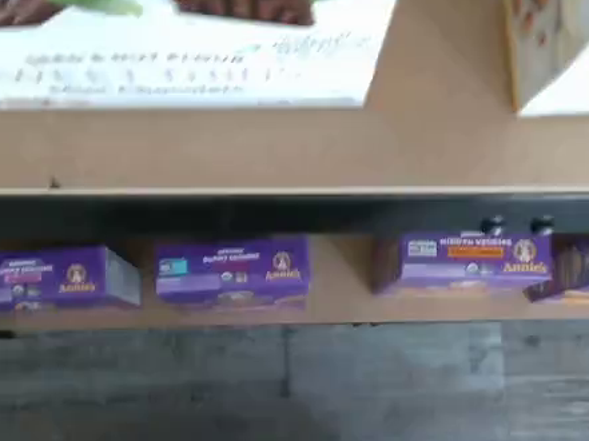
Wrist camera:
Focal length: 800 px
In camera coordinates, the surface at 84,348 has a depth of 97.4 cm.
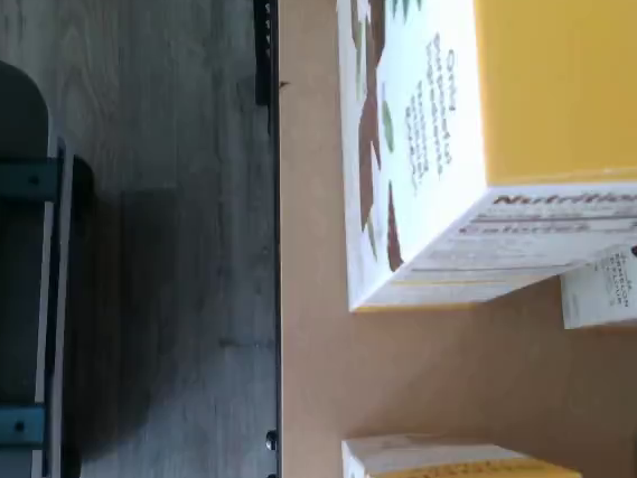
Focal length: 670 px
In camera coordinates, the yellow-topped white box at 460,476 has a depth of 16.0 cm.
